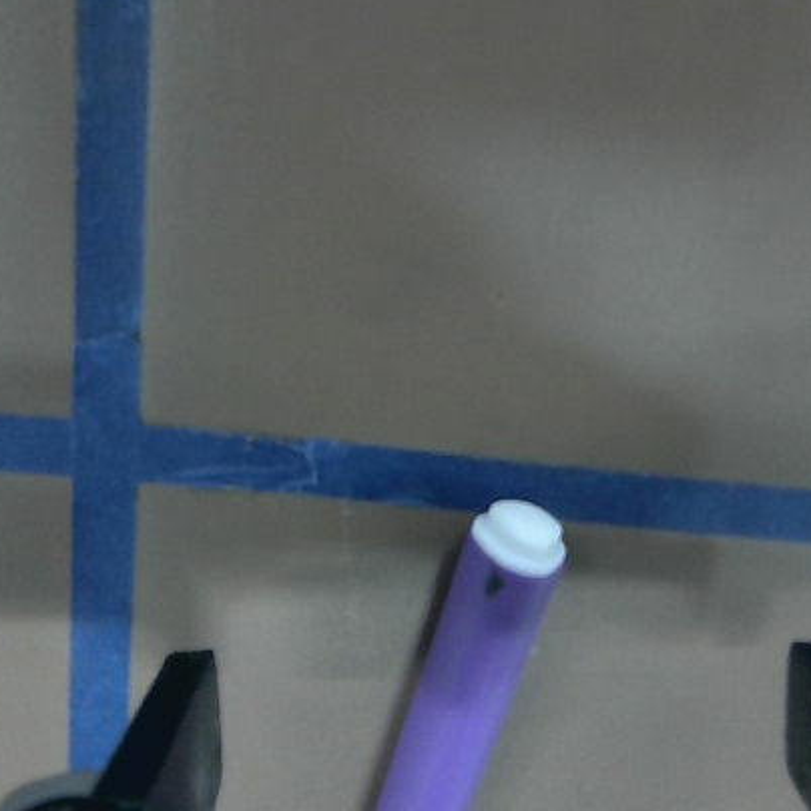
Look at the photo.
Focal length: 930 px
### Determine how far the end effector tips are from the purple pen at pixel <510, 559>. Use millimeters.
29 millimeters.

